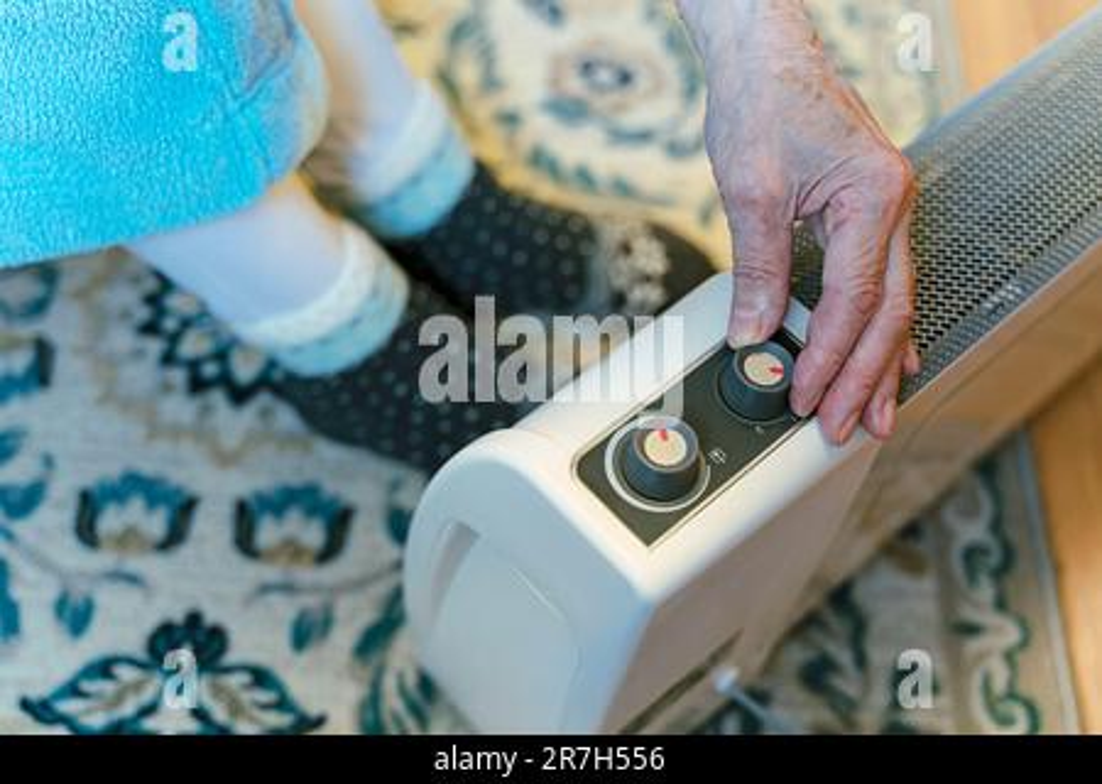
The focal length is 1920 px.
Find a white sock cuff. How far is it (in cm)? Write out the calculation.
Location: (339, 314)
Edge pixels: (277, 358), (397, 268)
Apparent span = √((397 - 277)² + (358 - 268)²) = 150 px
Actual span ≈ 9.0 cm
Depth = focal length × actual span / apparent span = 1920 × 9.0 / 150 = 115.2 cm
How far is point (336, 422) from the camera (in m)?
1.23
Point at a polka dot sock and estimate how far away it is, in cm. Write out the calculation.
Location: (549, 258)
Edge pixels: (390, 241), (713, 273)
Apparent span = √((713 - 390)² + (273 - 241)²) = 325 px
Actual span ≈ 21.4 cm
Depth = focal length × actual span / apparent span = 1920 × 21.4 / 325 = 126.4 cm
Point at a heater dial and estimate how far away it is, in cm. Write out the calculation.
Location: (662, 459)
Edge pixels: (650, 417), (674, 501)
Apparent span = √((674 - 650)² + (501 - 417)²) = 87 px
Actual span ≈ 4.0 cm
Depth = focal length × actual span / apparent span = 1920 × 4.0 / 87 = 88.3 cm
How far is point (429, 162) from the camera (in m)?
1.22
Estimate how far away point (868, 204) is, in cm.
92.8
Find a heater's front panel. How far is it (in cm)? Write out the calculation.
Location: (694, 437)
Edge pixels: (606, 505), (799, 349)
Apparent span = √((799 - 606)² + (505 - 349)²) = 248 px
Actual span ≈ 11.7 cm
Depth = focal length × actual span / apparent span = 1920 × 11.7 / 248 = 90.6 cm
